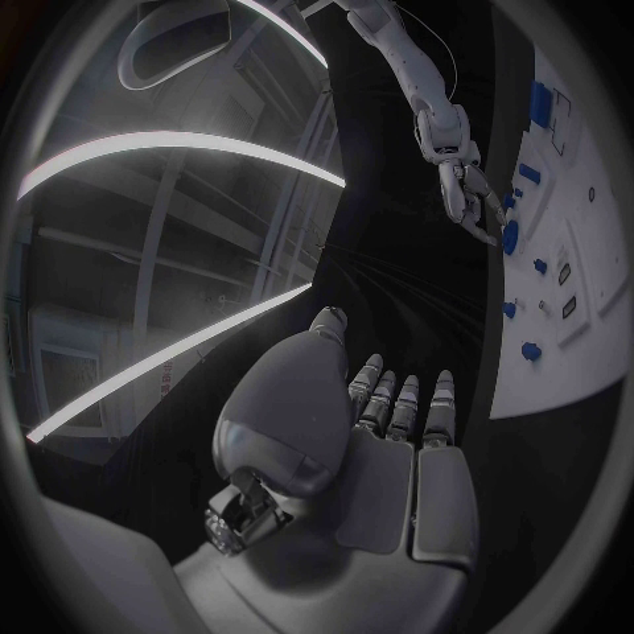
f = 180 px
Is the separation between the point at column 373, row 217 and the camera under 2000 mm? yes
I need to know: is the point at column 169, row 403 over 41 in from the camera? no
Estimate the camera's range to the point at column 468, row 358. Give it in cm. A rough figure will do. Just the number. 74
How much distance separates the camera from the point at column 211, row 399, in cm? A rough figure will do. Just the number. 72
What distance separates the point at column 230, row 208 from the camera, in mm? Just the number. 2266
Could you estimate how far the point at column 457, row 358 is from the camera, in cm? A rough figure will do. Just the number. 77
